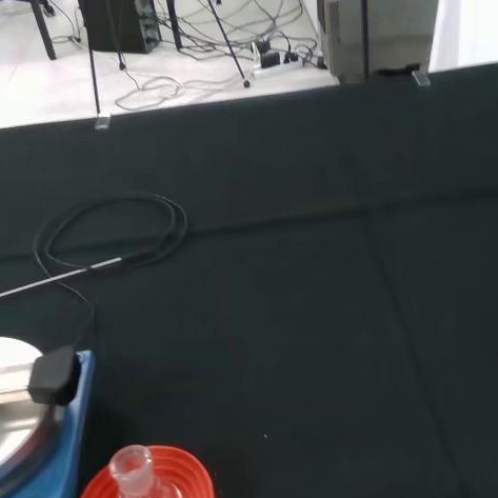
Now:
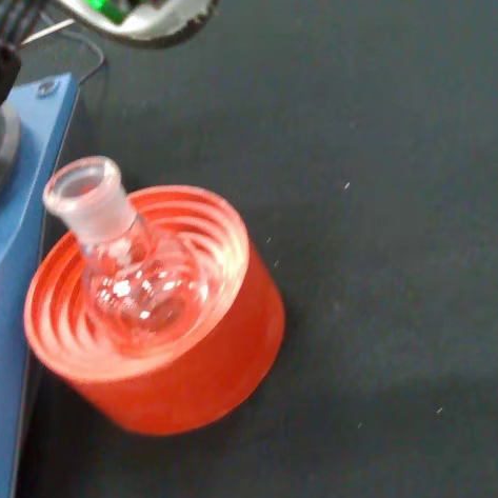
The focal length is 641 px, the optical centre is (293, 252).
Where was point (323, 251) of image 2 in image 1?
[246, 481]
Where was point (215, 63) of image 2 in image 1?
[174, 327]
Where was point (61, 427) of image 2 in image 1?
out of view
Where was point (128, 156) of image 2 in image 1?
[114, 397]
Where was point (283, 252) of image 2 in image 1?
[221, 480]
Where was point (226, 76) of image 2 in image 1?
[182, 339]
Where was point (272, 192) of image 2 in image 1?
[213, 435]
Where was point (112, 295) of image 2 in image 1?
out of view
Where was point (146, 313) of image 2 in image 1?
out of view
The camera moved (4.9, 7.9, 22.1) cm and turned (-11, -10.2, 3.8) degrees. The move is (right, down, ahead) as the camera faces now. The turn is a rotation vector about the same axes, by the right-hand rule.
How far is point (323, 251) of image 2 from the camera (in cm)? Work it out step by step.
Same point in image 1: (246, 481)
Lens distortion: small
With the camera's turn undone = (246, 481) rotated by (11, 10.2, -3.8) degrees = (371, 349)
Disparity in y = 349 − 251 = 98 px
Pixels from centre = 349 − 252 = 97 px
Depth = (focal length × move down − pixels from centre × move ahead) / disparity = (641 × 7.9 − 97 × 22.1) / 98 = (5063.9 − 2143.7) / 98 = 2920.2 / 98 = 29.8 cm
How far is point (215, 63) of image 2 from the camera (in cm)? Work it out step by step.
Same point in image 1: (174, 327)
Lens distortion: small
With the camera's turn undone = (174, 327) rotated by (11, 10.2, -3.8) degrees = (291, 207)
Disparity in y = 207 − 63 = 144 px
Pixels from centre = 207 − 252 = -45 px
Depth = (focal length × move down − pixels from centre × move ahead) / disparity = (641 × 7.9 − (-45) × 22.1) / 144 = (5063.9 − (-994.5)) / 144 = 6058.4 / 144 = 42.1 cm
